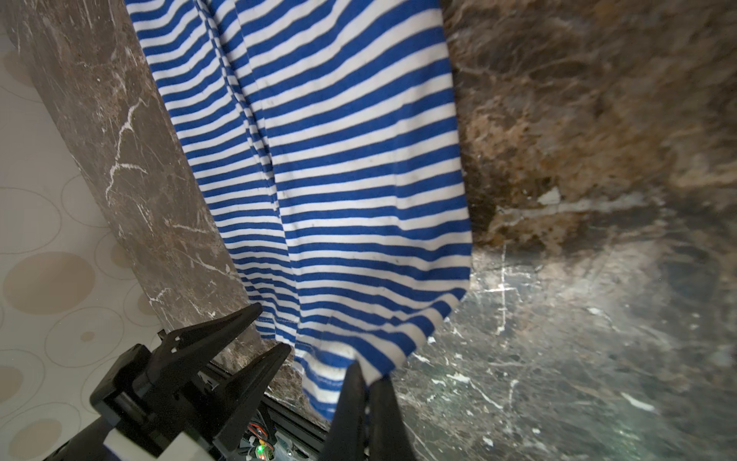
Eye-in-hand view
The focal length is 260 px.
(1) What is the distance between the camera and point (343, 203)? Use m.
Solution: It's roughly 0.141 meters from the lens.
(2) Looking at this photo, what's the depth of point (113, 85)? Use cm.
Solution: Close to 25.8 centimeters.
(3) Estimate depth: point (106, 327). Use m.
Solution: Roughly 0.522 meters.
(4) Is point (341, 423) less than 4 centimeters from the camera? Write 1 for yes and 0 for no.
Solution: 0
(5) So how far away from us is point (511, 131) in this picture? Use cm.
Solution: It's about 9.4 centimeters away.
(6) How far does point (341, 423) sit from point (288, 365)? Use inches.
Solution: Estimated: 9.2 inches.
